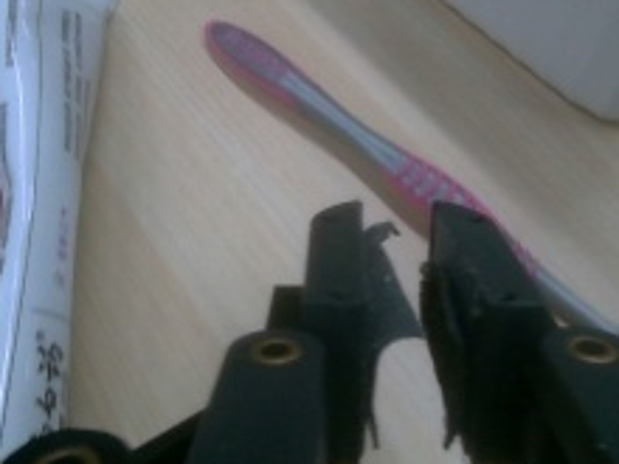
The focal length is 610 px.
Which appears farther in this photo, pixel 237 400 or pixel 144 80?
pixel 144 80

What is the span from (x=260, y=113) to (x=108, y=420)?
0.097 meters

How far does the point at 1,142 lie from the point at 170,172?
4.7 centimetres

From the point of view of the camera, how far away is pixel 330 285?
0.080 meters

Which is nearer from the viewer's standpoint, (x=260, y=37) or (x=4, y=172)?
(x=4, y=172)

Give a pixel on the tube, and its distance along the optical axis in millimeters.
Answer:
(26, 223), 138 millimeters

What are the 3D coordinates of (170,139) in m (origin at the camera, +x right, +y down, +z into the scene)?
(-0.042, -0.028, 0.187)

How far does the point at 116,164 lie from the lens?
0.601 feet

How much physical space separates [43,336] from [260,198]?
0.229 feet

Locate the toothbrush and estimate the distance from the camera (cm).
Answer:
(308, 108), 18.6 cm

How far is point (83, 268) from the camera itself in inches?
6.65

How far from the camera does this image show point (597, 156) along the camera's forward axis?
184mm

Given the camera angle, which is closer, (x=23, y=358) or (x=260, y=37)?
(x=23, y=358)

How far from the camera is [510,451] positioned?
0.078 meters

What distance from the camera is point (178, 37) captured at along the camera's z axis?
205 millimetres

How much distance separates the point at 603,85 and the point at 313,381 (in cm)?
15.2

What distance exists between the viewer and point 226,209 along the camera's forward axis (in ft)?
0.579

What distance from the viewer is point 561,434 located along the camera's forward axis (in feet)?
0.203

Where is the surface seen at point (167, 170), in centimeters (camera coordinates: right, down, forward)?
(-4.2, -1.8, 18.2)
